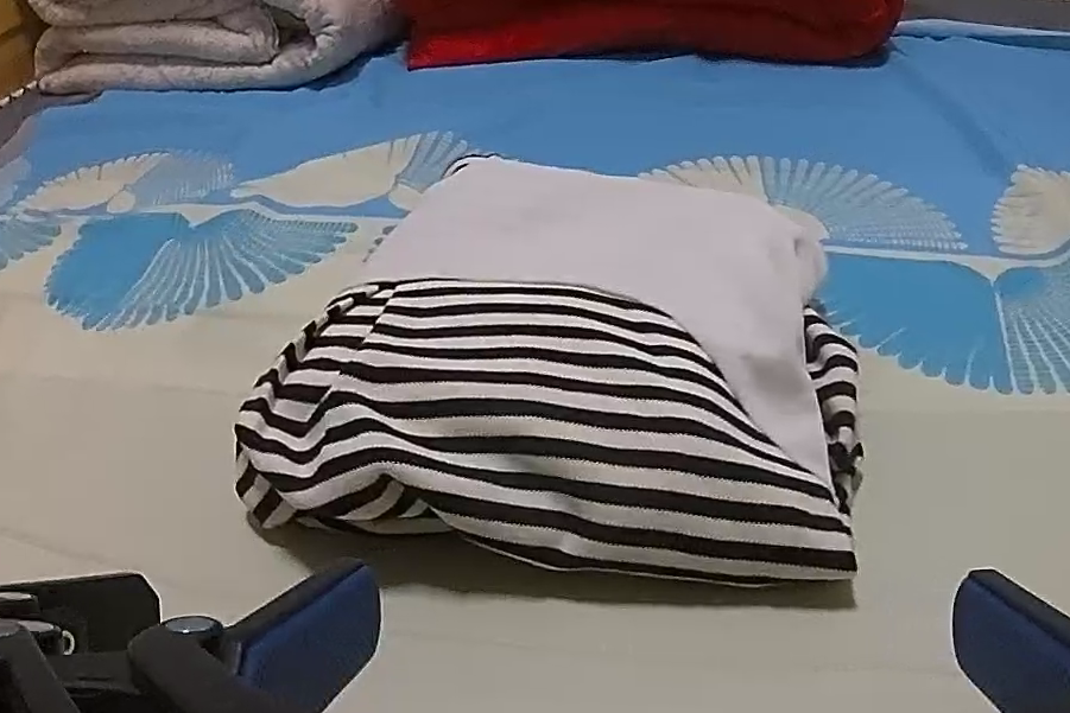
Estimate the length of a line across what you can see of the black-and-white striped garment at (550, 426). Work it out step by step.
Actual span: about 27.3 cm
Edge pixels: (248, 399), (859, 454)
Span in the image = sqrt((859 - 248)^2 + (454 - 399)^2) = 613 px
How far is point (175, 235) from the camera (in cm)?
63.2
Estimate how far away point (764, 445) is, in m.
0.365
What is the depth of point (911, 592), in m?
0.356
